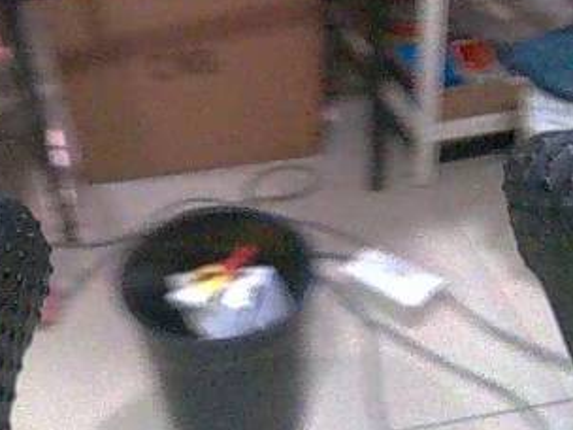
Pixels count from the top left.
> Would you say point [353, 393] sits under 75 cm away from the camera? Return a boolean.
false
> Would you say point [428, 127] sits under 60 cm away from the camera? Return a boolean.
false
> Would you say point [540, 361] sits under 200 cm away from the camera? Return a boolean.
true
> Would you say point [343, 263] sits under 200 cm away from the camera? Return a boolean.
true
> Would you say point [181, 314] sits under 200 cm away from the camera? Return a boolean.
true
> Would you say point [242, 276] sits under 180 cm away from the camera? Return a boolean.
true
